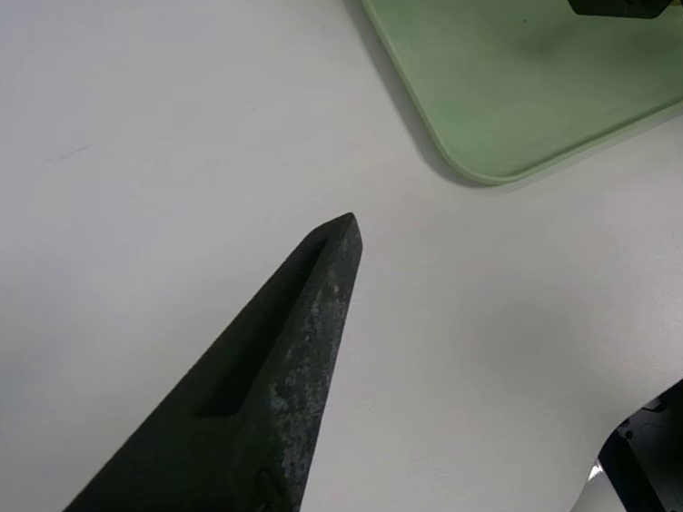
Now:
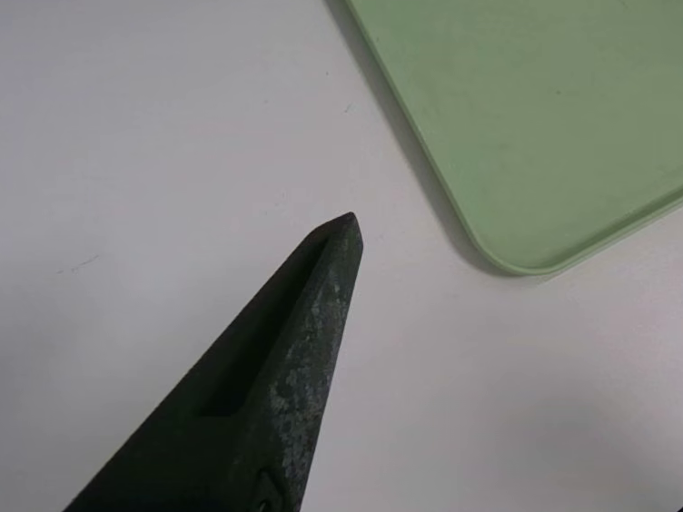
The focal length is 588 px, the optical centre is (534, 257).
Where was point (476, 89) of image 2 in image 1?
[447, 13]
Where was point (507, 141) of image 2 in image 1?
[475, 62]
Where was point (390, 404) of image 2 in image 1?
[360, 296]
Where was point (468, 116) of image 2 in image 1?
[438, 37]
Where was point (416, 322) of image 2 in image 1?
[386, 223]
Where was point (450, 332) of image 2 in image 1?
[419, 234]
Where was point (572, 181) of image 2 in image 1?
[538, 102]
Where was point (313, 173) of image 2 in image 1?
[290, 82]
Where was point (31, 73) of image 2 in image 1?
out of view
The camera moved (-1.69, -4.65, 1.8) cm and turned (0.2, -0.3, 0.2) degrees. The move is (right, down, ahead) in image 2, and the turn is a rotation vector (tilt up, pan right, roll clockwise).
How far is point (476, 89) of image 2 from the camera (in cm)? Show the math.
Match in image 1: (447, 13)
Lens distortion: small
Without the rotation = (447, 13) rotated by (-0.2, 0.3, -0.2) degrees = (449, 16)
Shift in y = 16 - 89 = -73 px
Pixels from centre = 16 - 257 = -241 px
Depth = (focal length * move down - pixels from centre * move ahead) / shift = (588 * (-4.65) - (-241) * 1.8) / (-73) = (-2734.2 - (-433.8)) / (-73) = -2300.4 / (-73) = 31.5 cm
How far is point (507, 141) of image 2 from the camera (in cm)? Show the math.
Match in image 1: (475, 62)
Lens distortion: small
Without the rotation = (475, 62) rotated by (-0.2, 0.3, -0.2) degrees = (477, 65)
Shift in y = 65 - 141 = -76 px
Pixels from centre = 65 - 257 = -192 px
Depth = (focal length * move down - pixels from centre * move ahead) / shift = (588 * (-4.65) - (-192) * 1.8) / (-76) = (-2734.2 - (-345.6)) / (-76) = -2388.6 / (-76) = 31.4 cm
